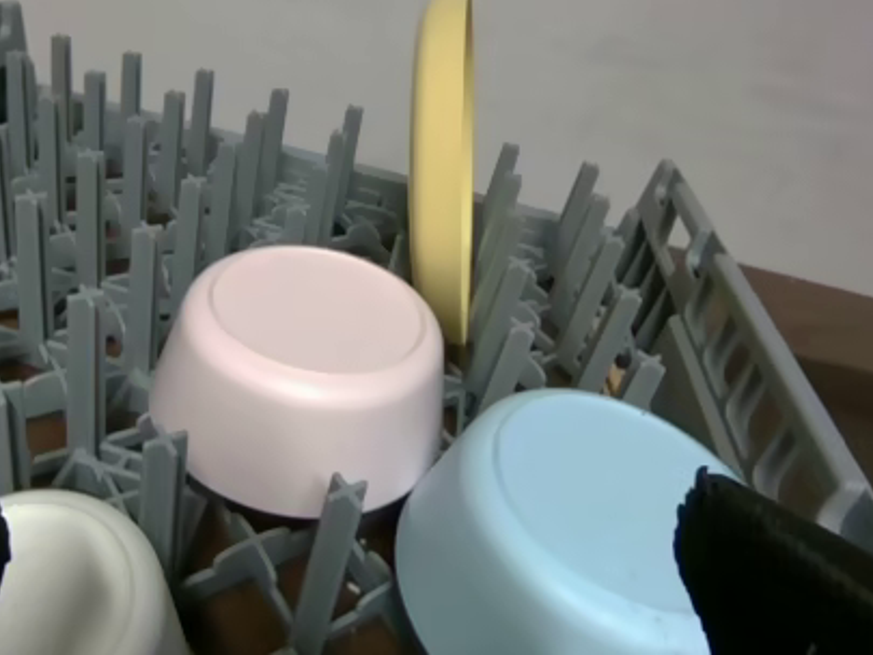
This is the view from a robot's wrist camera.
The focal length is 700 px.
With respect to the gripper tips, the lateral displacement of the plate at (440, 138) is 0.04 m to the right.
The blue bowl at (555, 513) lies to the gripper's right.
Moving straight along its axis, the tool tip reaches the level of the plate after 0.21 m.
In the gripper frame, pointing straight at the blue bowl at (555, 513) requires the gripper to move down.
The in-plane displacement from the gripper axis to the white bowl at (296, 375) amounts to 0.01 m to the left and 0.06 m down.
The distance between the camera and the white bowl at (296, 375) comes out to 0.23 m.
